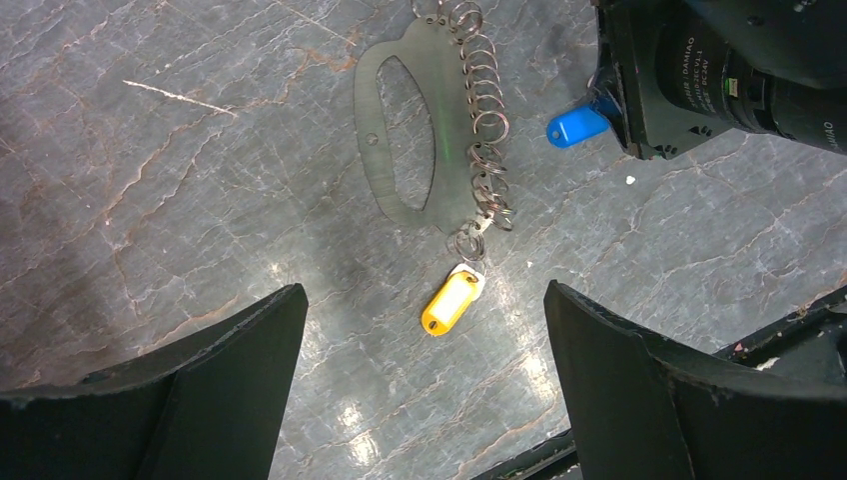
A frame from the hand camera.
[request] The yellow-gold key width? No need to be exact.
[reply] 0.02 meters.
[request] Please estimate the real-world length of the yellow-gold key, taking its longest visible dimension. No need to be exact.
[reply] 0.05 meters.
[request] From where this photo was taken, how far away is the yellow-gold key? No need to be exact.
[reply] 0.29 meters.
